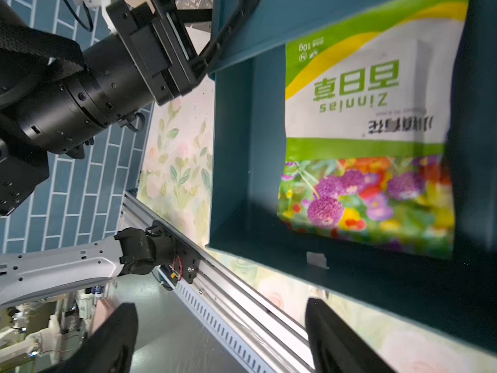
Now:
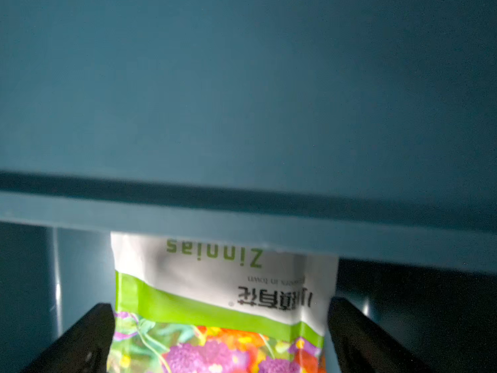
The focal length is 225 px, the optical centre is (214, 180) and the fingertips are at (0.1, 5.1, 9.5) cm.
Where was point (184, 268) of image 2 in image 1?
[331, 119]
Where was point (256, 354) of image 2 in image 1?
[385, 174]
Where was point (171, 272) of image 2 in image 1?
[322, 124]
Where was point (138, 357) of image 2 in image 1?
[297, 189]
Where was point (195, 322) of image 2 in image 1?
[337, 155]
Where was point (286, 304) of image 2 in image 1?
[408, 126]
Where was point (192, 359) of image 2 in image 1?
[334, 186]
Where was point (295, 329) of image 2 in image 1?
[418, 148]
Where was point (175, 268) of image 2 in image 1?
[325, 120]
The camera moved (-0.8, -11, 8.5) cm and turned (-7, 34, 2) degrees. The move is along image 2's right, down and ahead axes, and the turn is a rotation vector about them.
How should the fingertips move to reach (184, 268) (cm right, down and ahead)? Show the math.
Match in image 1: (331, 119)
Lens distortion: small
Without the rotation = (331, 119) rotated by (7, -34, -2) degrees = (187, 95)
Disparity in y = 95 - 268 = -173 px
Pixels from centre = 95 - 180 = -85 px
Depth = (focal length * move down - pixels from centre * move ahead) / disparity = (225 * (-11) - (-85) * 8.5) / (-173) = (-2475 - (-722.5)) / (-173) = -1752.5 / (-173) = 10.1 cm
Right of the camera ~ -1.3 cm
Down from the camera ~ 3.7 cm
From the fingertips = (right, down, depth) - fingertips = (-1.3, 3.7, 10.1) - (0.1, 5.1, 9.5) = (-1.4, -1.4, 0.6) cm
Between the fingers? maybe
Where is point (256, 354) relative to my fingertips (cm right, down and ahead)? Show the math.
Match in image 1: (385, 174)
Lens distortion: small
Without the rotation = (385, 174) rotated by (7, -34, -2) degrees = (227, 147)
Disparity in y = 147 - 354 = -207 px
Pixels from centre = 147 - 180 = -33 px
Depth = (focal length * move down - pixels from centre * move ahead) / disparity = (225 * (-11) - (-33) * 8.5) / (-207) = (-2475 - (-280.5)) / (-207) = -2194.5 / (-207) = 10.6 cm
Right of the camera ~ 2.0 cm
Down from the camera ~ 7.7 cm
From the fingertips = (right, down, depth) - fingertips = (2.0, 7.7, 10.6) - (0.1, 5.1, 9.5) = (1.9, 2.6, 1.1) cm
Between the fingers? no
